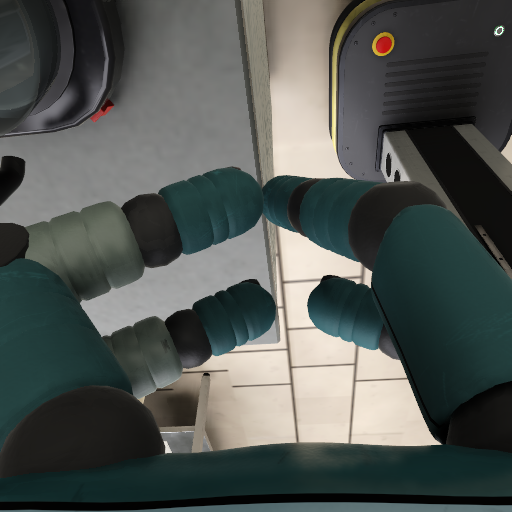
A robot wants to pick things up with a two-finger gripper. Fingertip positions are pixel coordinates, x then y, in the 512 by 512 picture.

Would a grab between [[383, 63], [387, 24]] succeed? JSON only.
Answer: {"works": true}

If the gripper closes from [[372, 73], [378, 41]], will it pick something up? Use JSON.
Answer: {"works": false, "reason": "finger_hits_object"}

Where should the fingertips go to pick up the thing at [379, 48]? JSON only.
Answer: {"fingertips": [[379, 58], [387, 30]]}

